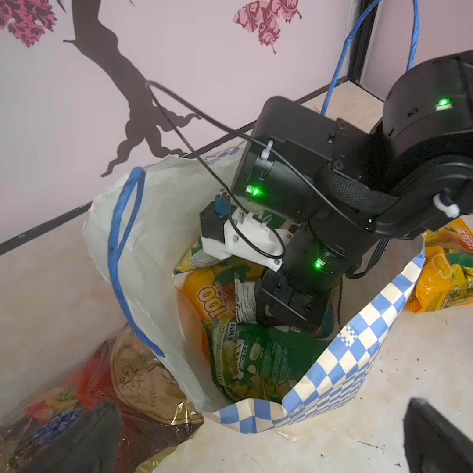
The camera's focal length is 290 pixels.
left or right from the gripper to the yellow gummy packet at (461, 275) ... right
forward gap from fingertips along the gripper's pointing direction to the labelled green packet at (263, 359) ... 0.197 m
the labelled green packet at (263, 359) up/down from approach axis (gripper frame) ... down 0.176 m
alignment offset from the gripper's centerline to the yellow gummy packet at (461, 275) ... right 0.300 m, then down 0.134 m
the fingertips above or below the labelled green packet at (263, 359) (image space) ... below
